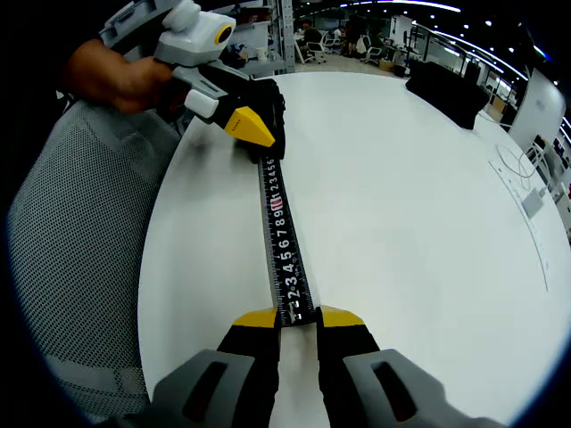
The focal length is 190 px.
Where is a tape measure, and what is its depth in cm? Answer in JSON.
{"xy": [290, 290], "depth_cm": 12.0}
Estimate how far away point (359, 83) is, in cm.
37.3
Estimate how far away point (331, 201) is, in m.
0.17
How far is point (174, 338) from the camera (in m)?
0.11
